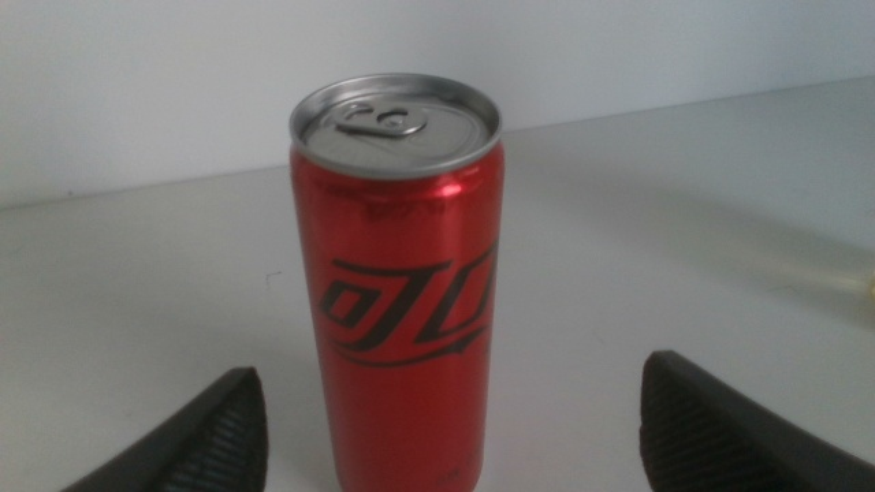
Prompt: From the tips of the fingers, how far forward along the approach axis is the red soda can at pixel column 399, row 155 in millimeters? Number only.
Response: 52

Prompt: For alignment with the red soda can, would you move the gripper left or right?
Response: left

Prompt: Please tell me how far I should go up or down in the gripper's own frame to center on the red soda can. I need it in millimeters. Number only. Count down as positive.
Response: -38

